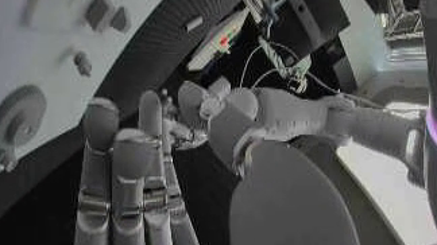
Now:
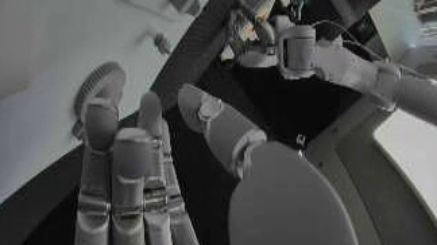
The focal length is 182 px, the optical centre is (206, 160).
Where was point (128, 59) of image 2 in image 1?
[47, 81]
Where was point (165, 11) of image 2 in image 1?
[83, 28]
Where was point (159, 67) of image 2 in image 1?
[97, 82]
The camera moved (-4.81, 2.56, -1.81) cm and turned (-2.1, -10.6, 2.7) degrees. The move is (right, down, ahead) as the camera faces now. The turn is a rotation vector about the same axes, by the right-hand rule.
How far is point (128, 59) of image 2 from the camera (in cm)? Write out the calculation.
Same point in image 1: (47, 81)
Lens distortion: too large to triangulate
Depth ≈ 17.8 cm
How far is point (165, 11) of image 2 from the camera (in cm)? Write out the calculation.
Same point in image 1: (83, 28)
Lens distortion: too large to triangulate
Depth ≈ 15.8 cm
